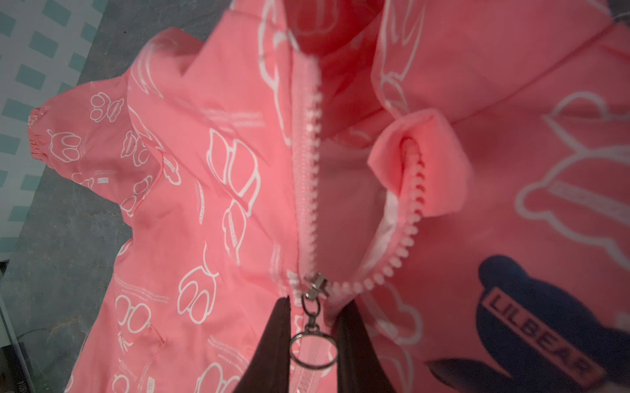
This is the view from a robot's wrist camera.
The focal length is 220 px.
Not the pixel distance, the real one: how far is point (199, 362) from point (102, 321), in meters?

0.130 meters

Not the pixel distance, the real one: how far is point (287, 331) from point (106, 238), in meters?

0.304 meters

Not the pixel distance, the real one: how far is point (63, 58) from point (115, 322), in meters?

0.513 meters

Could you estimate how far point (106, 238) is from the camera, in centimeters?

26.6 centimeters

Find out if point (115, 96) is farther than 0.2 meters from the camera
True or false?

true

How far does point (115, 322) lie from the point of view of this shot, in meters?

0.209 meters

